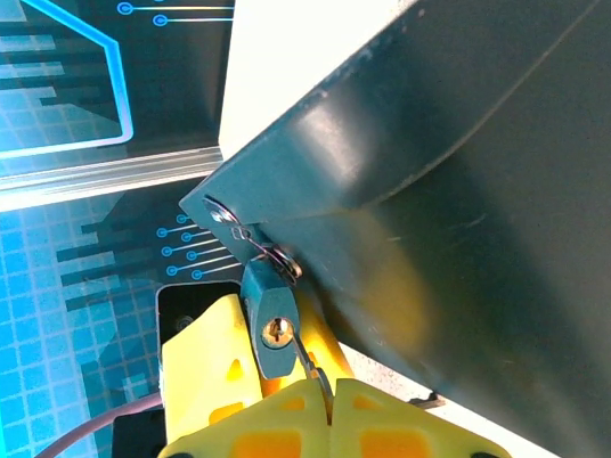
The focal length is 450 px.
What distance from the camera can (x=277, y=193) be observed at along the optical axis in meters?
0.083

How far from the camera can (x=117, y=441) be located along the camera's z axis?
0.540ft

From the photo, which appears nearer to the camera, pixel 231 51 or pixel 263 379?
pixel 263 379

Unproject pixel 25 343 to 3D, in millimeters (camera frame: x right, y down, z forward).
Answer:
(-427, 175, 690)

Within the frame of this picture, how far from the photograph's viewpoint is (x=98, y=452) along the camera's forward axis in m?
0.654

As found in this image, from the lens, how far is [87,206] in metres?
0.791

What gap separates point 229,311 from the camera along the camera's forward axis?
0.406 ft

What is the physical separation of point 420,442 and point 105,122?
2.436ft

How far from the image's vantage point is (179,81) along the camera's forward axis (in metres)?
0.673

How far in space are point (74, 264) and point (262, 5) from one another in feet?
1.741

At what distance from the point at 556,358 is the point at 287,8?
1.343 feet

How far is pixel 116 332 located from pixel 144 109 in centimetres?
35.6

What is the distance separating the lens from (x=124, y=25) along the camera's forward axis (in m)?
0.557

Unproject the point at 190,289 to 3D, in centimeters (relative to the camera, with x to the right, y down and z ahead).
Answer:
(-5.4, 2.9, 21.5)

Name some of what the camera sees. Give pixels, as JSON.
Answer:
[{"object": "dark box", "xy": [505, 189]}]

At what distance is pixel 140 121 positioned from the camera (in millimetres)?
730

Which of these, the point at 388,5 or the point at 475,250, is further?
the point at 388,5

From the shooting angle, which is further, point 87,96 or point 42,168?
point 42,168
